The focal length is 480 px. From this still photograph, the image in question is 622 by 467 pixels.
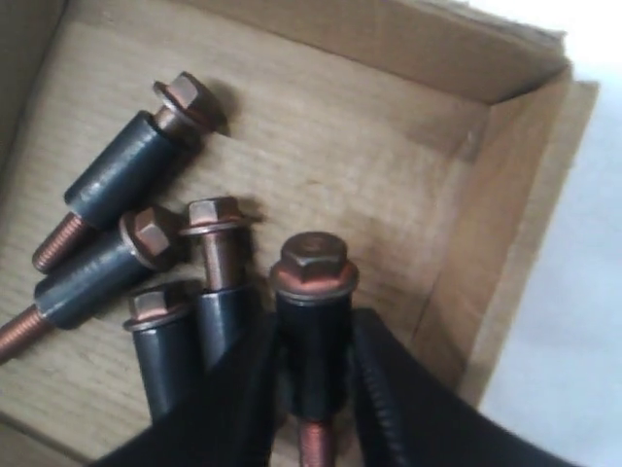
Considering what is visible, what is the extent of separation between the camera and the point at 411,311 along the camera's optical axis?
0.141m

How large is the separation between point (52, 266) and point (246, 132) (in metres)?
0.072

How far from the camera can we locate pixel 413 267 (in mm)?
142

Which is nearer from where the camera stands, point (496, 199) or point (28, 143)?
point (496, 199)

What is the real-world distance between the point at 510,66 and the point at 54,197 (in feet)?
0.466

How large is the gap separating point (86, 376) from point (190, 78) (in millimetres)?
102

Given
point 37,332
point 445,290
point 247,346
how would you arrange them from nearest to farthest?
1. point 247,346
2. point 445,290
3. point 37,332

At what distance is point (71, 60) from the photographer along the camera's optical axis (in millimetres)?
157

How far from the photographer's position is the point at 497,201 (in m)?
0.113

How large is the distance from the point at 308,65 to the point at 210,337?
0.086 meters

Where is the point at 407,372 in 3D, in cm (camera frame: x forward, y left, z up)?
(8.5, -1.7, -2.9)

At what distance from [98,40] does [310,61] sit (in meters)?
0.070

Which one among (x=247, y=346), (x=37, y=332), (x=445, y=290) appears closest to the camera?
(x=247, y=346)

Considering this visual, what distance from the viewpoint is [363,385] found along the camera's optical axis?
0.097 m

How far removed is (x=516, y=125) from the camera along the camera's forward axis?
0.116m

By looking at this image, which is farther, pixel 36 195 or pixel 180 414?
pixel 36 195

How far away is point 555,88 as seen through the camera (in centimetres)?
10.4

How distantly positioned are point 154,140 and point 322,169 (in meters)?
0.050

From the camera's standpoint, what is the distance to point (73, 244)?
0.145 m

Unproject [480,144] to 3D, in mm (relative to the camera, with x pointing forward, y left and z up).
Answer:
(136, -48, 19)

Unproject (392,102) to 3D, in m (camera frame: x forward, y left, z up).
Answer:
(0.143, -0.024, 0.033)

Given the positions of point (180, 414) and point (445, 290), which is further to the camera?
point (445, 290)

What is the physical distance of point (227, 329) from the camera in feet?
0.440
